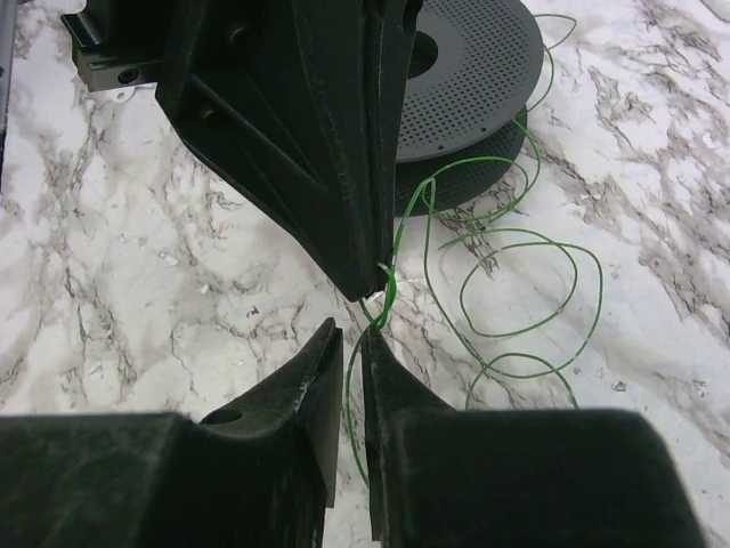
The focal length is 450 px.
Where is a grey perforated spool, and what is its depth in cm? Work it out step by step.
Position in the image: (483, 77)
Edge pixels: (418, 75), (532, 91)
Size in the image = √((532 - 418)² + (91 - 75)²) = 115 px
Physical size ≈ 7.8 cm
Distance from the camera = focal length · physical size / size in the image = 450 · 7.8 / 115 = 30.5 cm
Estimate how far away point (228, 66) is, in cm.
12.1
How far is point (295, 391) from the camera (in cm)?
9.0
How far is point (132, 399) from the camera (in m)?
0.31
